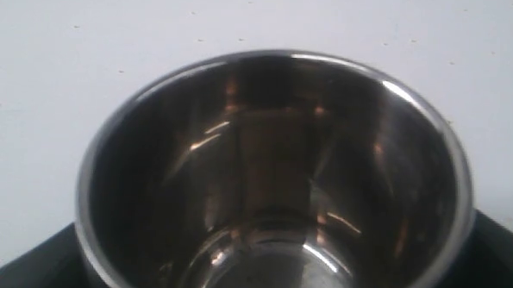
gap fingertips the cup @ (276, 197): 0.009 m
